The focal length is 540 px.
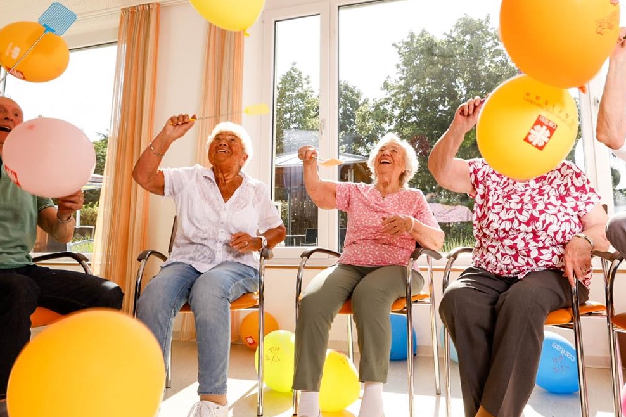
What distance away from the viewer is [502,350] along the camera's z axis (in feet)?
4.79

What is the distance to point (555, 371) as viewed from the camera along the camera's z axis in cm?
224

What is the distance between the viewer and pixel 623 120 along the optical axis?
54.9 inches

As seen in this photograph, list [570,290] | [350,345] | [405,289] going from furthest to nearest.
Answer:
[350,345] → [405,289] → [570,290]

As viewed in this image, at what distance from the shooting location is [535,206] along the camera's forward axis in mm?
1664

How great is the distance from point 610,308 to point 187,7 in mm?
3529

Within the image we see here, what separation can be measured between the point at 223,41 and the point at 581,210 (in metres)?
2.81

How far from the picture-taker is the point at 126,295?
406 cm

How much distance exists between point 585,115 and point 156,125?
2891 mm

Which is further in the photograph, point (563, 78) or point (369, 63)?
point (369, 63)

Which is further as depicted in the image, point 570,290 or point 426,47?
point 426,47

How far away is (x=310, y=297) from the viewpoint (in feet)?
6.42

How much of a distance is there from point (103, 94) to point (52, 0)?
0.78 m

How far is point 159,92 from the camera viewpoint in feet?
13.2

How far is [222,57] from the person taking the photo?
374 centimetres

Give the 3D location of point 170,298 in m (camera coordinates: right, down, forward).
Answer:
(-0.49, 0.31, 2.01)

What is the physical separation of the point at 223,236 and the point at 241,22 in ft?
2.94

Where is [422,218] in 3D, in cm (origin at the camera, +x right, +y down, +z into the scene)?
(45, 4, 214)

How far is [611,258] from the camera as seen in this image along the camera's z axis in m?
1.46

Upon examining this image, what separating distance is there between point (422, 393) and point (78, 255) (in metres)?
1.52

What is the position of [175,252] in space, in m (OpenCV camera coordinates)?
(-0.53, 0.17, 2.25)

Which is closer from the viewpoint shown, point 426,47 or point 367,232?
point 367,232

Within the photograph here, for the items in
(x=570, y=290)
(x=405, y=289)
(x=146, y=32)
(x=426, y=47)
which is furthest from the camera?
(x=146, y=32)
